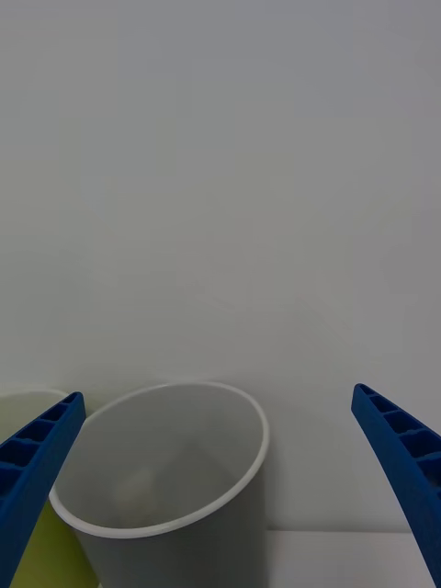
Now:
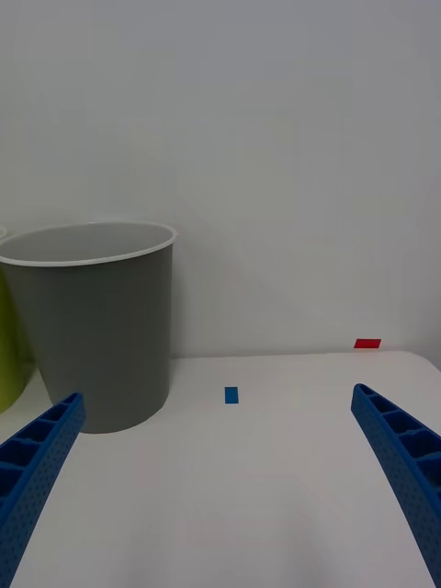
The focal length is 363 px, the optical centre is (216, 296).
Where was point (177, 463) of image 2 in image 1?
out of view
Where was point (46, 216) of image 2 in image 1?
[121, 379]
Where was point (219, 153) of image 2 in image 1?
[317, 301]
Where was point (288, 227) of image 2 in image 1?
[419, 379]
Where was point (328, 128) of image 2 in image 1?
out of view
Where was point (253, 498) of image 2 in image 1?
out of view
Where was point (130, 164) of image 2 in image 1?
[209, 322]
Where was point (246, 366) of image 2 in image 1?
[373, 552]
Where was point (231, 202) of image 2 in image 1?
[338, 355]
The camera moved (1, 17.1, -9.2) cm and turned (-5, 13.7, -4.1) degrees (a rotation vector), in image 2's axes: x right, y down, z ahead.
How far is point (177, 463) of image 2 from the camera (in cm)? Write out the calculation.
Same point in image 1: out of view, so can't triangulate
Depth by eye ≈ 40.4 cm
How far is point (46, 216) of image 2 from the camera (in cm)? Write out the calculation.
Same point in image 1: (121, 379)
Lens distortion: small
With the camera's turn undone = (121, 379) rotated by (5, -13.7, 4.1) degrees = (17, 342)
Parallax in y = 342 − 216 = 126 px
Pixels from centre = 342 − 296 = 46 px
Depth = (focal length × move down − pixels from centre × move ahead) / parallax = (363 × 17.1 − 46 × (-9.2)) / 126 = (6207.3 − (-423.2)) / 126 = 6630.5 / 126 = 52.6 cm
